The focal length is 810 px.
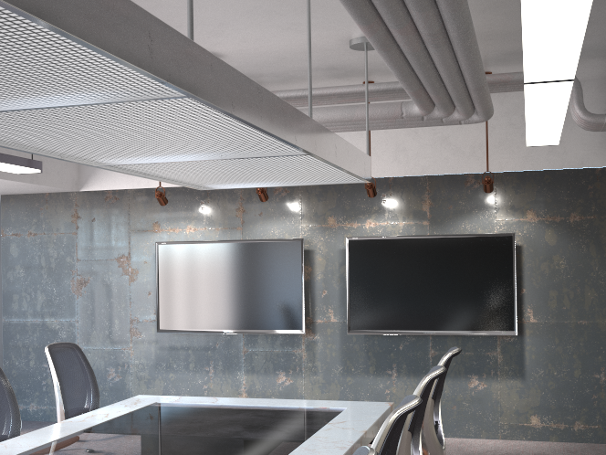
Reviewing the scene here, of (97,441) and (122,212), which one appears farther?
(122,212)

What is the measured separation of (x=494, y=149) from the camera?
25.4 ft

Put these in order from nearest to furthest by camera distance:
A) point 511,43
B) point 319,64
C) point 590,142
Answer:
1. point 511,43
2. point 319,64
3. point 590,142

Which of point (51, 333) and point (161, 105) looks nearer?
point (161, 105)

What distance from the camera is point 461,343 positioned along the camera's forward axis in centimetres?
774

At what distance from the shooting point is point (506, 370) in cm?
761

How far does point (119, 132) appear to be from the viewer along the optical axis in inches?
148

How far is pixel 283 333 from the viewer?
8.09 m

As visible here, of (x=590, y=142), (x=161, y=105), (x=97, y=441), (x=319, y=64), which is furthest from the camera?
(x=590, y=142)

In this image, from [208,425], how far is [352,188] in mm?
3819

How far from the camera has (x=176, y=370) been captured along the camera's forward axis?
853cm

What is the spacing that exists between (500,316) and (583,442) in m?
1.38

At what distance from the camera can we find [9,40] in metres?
2.24

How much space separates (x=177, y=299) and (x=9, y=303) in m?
2.12

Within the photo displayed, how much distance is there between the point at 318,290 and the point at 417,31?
4.39 meters

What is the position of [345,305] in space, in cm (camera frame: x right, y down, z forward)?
(42, 78, 806)

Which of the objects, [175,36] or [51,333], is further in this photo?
[51,333]

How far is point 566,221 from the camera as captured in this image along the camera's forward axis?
296 inches

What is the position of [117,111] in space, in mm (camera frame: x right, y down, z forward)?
(-745, -462, 3269)

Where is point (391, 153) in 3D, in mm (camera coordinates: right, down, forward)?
(876, -722, 7998)

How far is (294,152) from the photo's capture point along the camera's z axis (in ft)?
14.7

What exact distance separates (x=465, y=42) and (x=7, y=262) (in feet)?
21.8

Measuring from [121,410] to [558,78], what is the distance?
3469 millimetres
